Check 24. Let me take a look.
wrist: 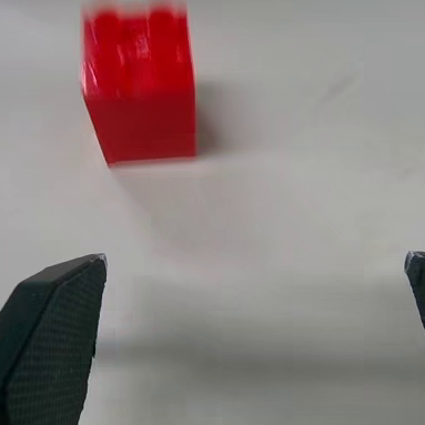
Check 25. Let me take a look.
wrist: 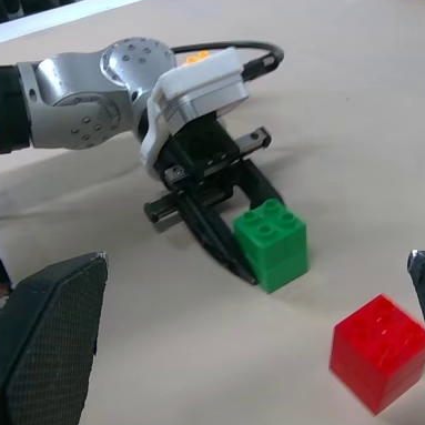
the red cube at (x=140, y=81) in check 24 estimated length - 4.3 cm
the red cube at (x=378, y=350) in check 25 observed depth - 17.7 cm
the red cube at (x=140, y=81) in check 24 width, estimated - 2.9 cm
